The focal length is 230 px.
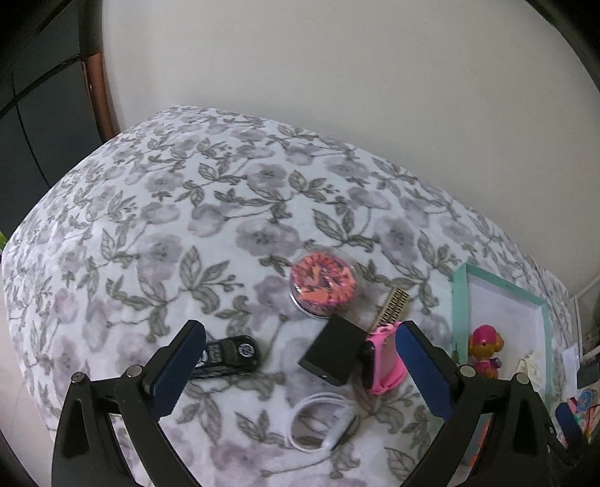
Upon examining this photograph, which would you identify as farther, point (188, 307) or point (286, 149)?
point (286, 149)

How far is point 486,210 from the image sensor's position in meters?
0.355

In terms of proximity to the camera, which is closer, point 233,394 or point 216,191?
point 233,394

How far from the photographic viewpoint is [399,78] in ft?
0.953

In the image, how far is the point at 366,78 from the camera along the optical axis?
320mm

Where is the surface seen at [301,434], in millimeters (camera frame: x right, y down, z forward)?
(2, 149, 152)

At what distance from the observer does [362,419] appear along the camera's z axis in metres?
0.162

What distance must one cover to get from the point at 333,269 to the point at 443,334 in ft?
0.492

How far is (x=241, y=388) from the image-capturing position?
0.171 m

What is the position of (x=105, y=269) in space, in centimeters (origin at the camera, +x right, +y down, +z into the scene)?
(-24.1, 1.6, 21.2)

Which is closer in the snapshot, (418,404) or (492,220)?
(418,404)

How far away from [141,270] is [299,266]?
183mm

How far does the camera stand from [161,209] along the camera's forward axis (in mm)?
275

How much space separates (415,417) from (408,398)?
24 millimetres

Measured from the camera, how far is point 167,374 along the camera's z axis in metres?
0.068

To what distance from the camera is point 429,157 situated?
364mm

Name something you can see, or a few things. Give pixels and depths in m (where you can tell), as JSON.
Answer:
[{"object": "black rectangular box", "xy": [334, 350], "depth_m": 0.172}, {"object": "grey floral cloth", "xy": [158, 225], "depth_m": 0.259}, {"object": "white looped cord", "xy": [319, 422]}, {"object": "pink plastic wristband", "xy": [386, 360], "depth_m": 0.195}]

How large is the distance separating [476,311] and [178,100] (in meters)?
0.914
